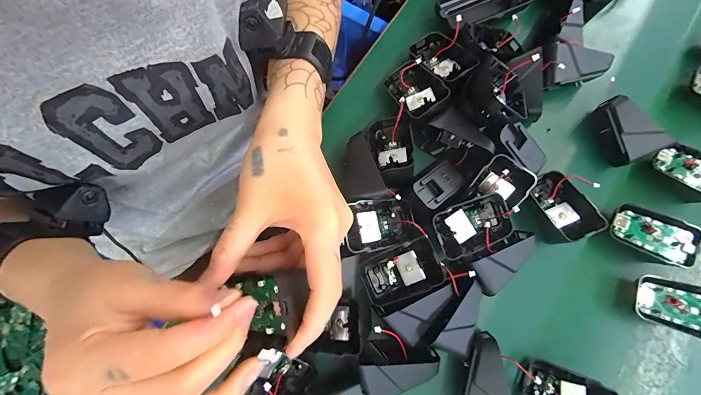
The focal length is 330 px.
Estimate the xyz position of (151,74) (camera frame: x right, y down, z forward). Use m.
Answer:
(-0.127, -0.079, 0.208)

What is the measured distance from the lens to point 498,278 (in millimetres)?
284

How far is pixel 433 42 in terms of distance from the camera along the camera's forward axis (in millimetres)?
354

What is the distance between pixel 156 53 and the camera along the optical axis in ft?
0.66

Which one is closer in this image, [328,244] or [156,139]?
[328,244]

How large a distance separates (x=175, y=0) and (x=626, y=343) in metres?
0.47

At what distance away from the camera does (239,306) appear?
16.9cm

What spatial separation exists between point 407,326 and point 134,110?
260mm

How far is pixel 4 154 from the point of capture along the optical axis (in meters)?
0.18

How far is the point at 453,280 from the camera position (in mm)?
277

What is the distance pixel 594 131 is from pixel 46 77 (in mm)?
465

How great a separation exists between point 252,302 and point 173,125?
0.16 metres

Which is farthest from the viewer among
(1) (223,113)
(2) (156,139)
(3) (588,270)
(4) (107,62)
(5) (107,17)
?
(3) (588,270)

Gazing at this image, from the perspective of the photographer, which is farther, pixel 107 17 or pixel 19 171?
pixel 19 171

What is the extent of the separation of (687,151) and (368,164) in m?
0.34

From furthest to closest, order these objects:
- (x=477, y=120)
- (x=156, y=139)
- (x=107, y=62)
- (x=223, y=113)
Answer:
(x=477, y=120), (x=223, y=113), (x=156, y=139), (x=107, y=62)

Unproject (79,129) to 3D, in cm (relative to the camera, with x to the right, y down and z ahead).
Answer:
(-17.3, -4.3, 20.8)

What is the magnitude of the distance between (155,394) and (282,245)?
0.11 metres

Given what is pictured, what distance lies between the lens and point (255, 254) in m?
0.24

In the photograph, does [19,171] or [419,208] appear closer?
[19,171]

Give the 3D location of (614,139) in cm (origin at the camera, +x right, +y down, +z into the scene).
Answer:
(26.8, -5.9, 33.0)

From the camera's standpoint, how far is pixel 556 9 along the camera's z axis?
36.8 centimetres

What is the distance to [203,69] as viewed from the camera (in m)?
0.22
